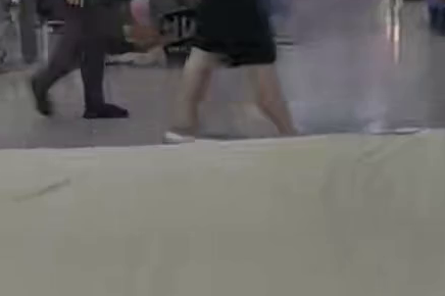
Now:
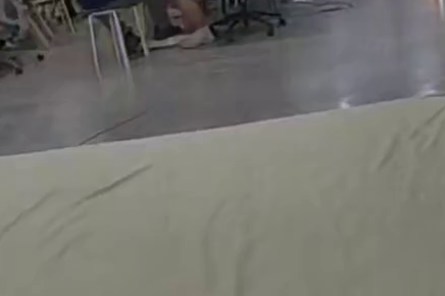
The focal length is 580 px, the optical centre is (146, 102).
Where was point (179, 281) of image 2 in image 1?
[100, 288]
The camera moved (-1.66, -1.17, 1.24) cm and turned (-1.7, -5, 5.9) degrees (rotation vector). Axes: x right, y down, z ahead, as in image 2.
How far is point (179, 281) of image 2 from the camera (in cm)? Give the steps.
In image 1: (100, 288)
Lens distortion: too large to triangulate
Estimated depth ≈ 90.0 cm
